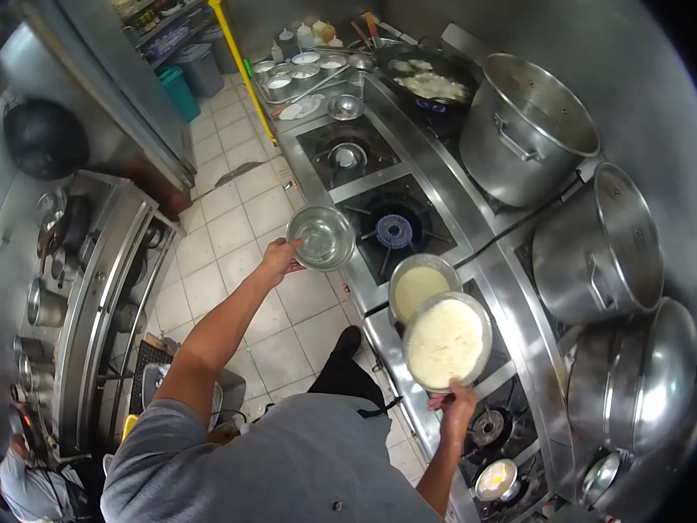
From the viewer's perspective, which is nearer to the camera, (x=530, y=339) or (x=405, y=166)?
(x=530, y=339)

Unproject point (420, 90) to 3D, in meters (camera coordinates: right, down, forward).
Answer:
(0.245, -0.543, 0.715)

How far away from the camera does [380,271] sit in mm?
782

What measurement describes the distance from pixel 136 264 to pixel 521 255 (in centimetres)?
233.4

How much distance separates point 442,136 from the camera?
2.494 feet

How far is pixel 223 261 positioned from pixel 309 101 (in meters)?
1.156

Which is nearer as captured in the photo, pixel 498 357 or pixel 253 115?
pixel 498 357

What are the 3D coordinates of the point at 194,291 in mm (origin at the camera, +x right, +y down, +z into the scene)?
(-1028, 205, 1579)

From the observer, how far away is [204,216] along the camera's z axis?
5.734 ft

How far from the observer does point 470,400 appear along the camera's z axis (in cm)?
42.2

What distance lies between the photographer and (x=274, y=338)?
1456mm

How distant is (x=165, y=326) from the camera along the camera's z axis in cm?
151.5

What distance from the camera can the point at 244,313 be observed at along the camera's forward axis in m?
0.443

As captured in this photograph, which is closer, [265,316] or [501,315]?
[501,315]

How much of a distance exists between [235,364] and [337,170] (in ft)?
4.069

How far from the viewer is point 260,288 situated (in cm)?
49.2

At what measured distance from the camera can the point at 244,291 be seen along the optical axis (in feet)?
1.549

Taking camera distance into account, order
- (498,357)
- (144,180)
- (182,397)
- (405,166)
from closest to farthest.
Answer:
(182,397) → (498,357) → (405,166) → (144,180)

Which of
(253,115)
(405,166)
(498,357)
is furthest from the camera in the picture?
(253,115)

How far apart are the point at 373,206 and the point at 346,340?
789 millimetres

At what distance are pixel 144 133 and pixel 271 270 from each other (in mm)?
1536

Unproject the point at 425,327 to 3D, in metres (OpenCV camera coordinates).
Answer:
(0.157, 0.131, 0.514)

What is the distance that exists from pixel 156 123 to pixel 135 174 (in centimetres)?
41.7
